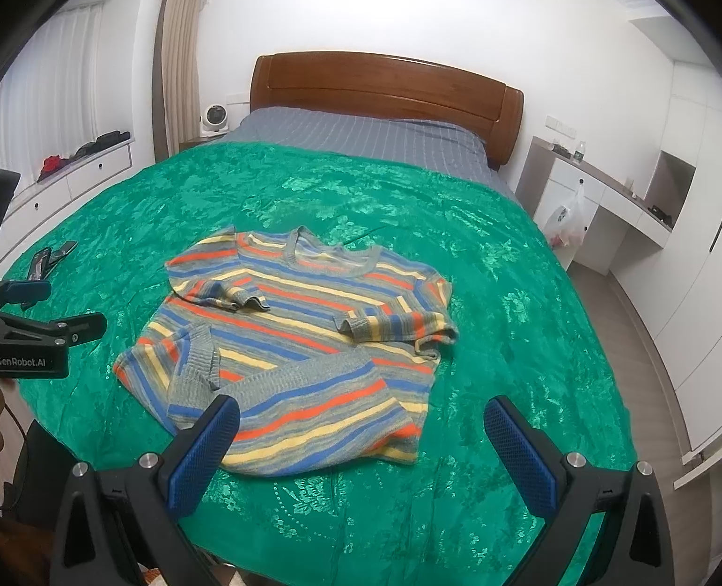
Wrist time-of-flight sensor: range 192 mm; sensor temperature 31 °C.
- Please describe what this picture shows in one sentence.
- A bedroom is shown in which a striped, long-sleeved knitted top lies on a green patterned cover spread over a bed, with gripper jaws visible in the foreground.
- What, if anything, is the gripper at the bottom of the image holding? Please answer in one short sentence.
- The gripper is not holding anything.
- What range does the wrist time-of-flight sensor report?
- 192 mm
- I want to know how far the green bedspread @ (497, 254) is from point (210, 356). Answer in m.
- 0.578 m
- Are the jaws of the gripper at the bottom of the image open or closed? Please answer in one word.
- Open
